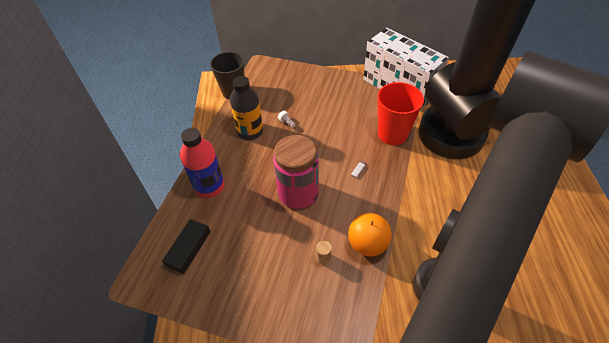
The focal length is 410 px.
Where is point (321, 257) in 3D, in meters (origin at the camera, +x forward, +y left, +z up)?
(0.642, -0.027, -0.135)

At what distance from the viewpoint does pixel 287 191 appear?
0.683 metres

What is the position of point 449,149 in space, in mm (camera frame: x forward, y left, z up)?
(764, -271, 42)

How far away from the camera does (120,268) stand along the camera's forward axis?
114.8cm

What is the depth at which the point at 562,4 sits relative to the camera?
233.9 centimetres

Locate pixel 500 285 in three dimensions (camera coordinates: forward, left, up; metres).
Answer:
(0.239, -0.114, -0.066)

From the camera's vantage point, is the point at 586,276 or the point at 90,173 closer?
the point at 586,276

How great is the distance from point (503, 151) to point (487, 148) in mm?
579

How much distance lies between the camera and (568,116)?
0.257 metres

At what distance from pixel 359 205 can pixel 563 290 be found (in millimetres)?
337

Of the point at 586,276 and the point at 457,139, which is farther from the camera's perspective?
the point at 457,139

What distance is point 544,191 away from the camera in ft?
0.826

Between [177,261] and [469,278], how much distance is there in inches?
20.18

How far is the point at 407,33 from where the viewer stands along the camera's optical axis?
1247 mm

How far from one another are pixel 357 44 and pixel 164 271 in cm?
91.5

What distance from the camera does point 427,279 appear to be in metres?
0.605

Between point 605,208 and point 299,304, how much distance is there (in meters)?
0.553

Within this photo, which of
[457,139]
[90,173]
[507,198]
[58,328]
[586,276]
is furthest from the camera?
[90,173]

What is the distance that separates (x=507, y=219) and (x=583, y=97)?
91mm

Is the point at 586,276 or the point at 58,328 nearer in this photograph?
the point at 586,276

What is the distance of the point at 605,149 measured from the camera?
1691mm

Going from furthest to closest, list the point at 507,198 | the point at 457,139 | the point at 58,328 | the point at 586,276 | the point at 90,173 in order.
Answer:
the point at 90,173 > the point at 58,328 > the point at 457,139 > the point at 586,276 > the point at 507,198

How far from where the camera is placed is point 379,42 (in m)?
0.847
